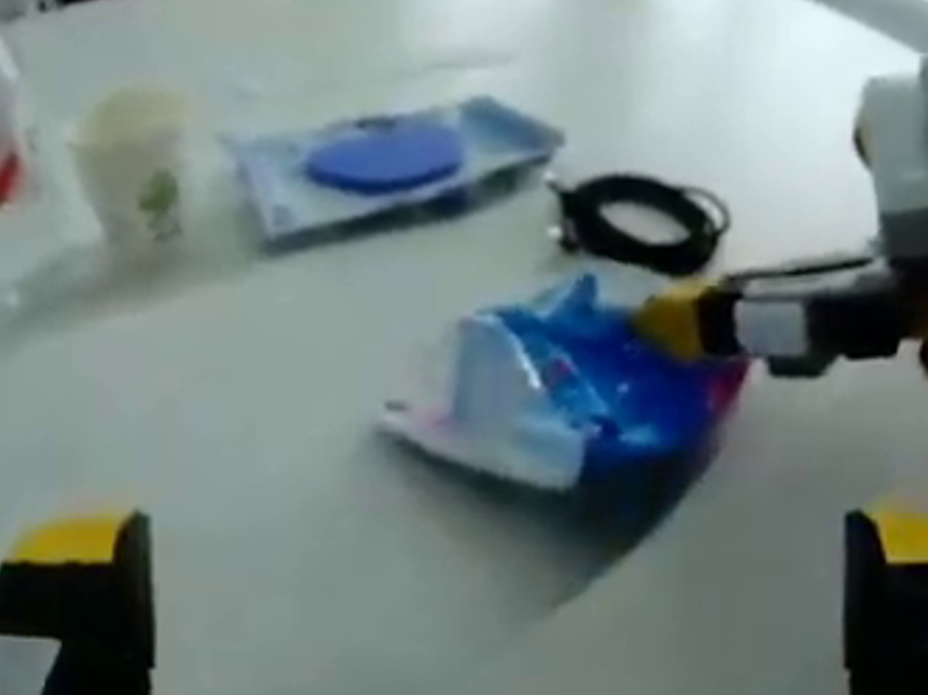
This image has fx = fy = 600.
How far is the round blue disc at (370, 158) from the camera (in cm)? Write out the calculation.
True size: about 10.5 cm
Opposite edges: (306, 165), (462, 148)
Apparent size = sqrt((462 - 306)^2 + (165 - 148)^2) = 157 px
Distance = focal length * true size / apparent size = 600 * 10.5 / 157 = 40.1 cm
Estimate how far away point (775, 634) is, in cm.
16.8
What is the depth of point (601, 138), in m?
0.470
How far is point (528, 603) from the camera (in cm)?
17.8
